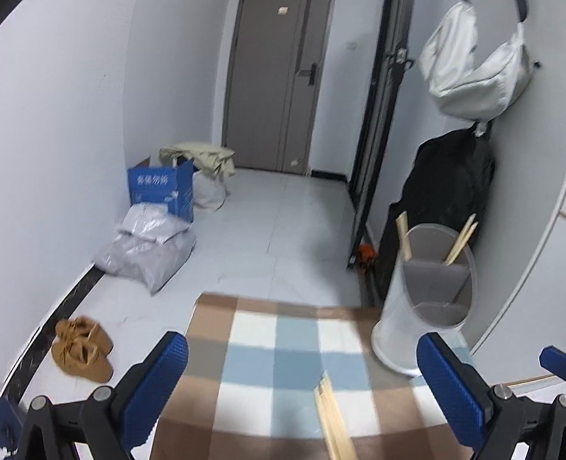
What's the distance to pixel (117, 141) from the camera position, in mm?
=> approximately 903 mm
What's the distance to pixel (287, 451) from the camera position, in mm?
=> approximately 189 mm
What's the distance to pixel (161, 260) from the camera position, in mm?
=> approximately 891 mm
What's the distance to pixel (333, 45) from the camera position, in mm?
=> approximately 1769 mm
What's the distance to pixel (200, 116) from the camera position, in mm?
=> approximately 1779 mm
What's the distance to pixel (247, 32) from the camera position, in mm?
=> approximately 1758 mm
